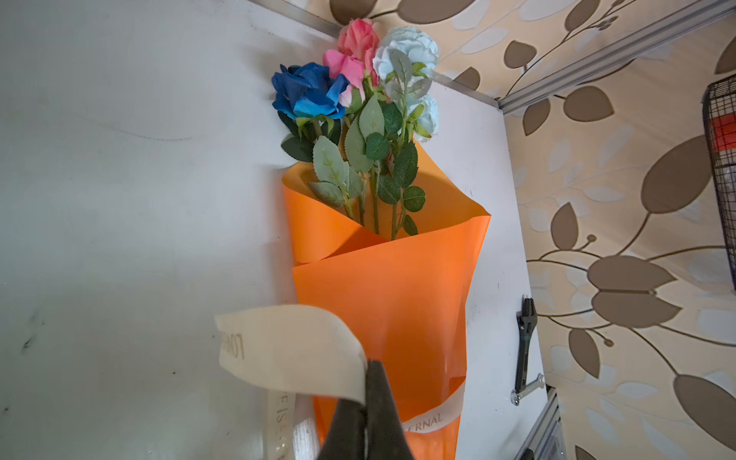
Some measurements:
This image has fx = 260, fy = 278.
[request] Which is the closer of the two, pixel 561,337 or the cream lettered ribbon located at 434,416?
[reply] the cream lettered ribbon located at 434,416
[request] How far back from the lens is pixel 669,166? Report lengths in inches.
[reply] around 19.8 in
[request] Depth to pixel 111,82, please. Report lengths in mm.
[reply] around 195 mm
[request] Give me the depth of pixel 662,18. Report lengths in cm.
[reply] around 47.1 cm
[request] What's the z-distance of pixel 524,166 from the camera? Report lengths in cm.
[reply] around 69.1 cm
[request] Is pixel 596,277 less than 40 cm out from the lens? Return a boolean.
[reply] false
